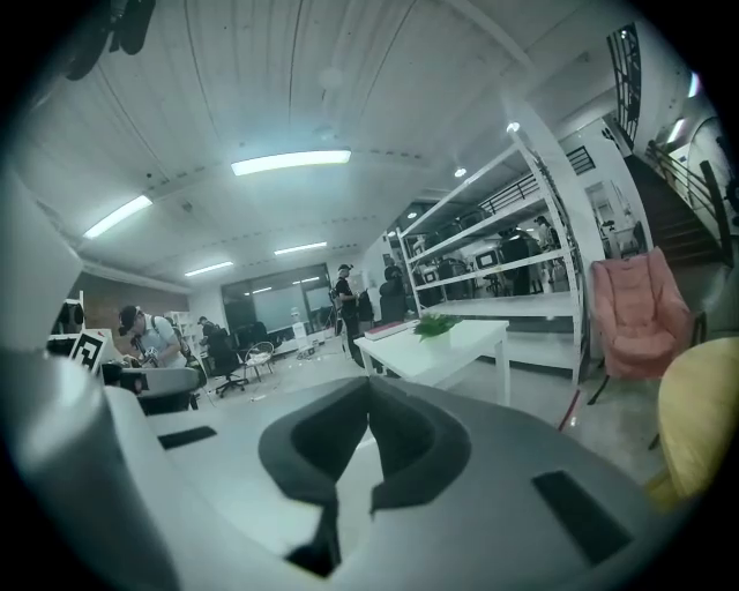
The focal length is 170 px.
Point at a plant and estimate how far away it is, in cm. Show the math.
Location: (435, 327)
Endpoints: (413, 330), (455, 316)
Size in pixels = √((455 − 413)² + (330 − 316)²) = 44 px
Real size ≈ 15.6 cm
Distance = focal length × real size ÷ size in pixels = 170 × 15.6 ÷ 44 = 60.3 cm
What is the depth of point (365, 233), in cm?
469.8
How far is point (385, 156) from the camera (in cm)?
193.7
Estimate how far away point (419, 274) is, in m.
2.695
